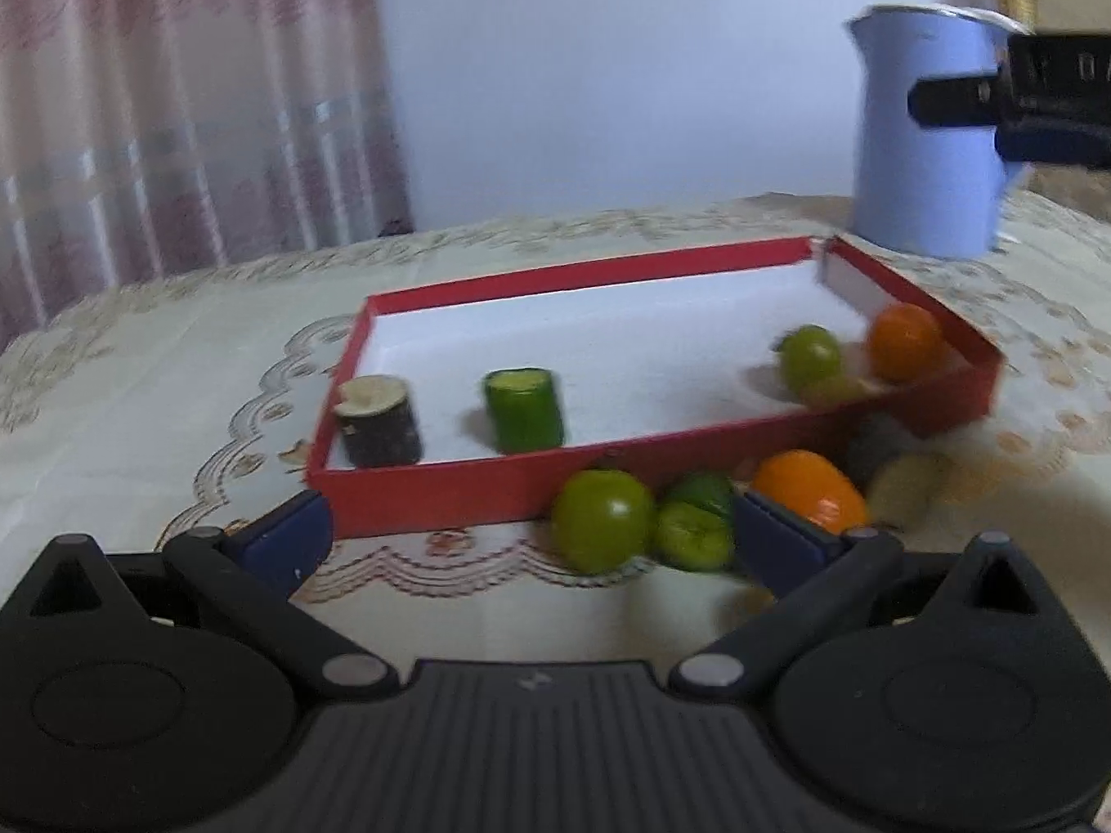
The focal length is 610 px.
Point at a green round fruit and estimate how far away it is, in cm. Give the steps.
Position in the image: (602, 513)
Edge pixels: (603, 469), (603, 572)
Span in the image = 572 - 469 = 103 px
Actual span ~ 3.5 cm
Depth = focal length * actual span / span in the image = 610 * 3.5 / 103 = 20.7 cm
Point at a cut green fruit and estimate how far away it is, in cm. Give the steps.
Position in the image: (521, 399)
Edge pixels: (489, 416), (558, 403)
Span in the image = sqrt((558 - 489)**2 + (416 - 403)**2) = 70 px
Actual span ~ 2.9 cm
Depth = focal length * actual span / span in the image = 610 * 2.9 / 70 = 25.3 cm
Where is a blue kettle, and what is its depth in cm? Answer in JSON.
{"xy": [929, 189], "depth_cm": 44.4}
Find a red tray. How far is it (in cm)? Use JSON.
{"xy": [490, 487], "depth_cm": 21.6}
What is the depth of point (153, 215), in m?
0.845
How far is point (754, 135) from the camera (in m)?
1.041
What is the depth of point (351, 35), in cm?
116.7
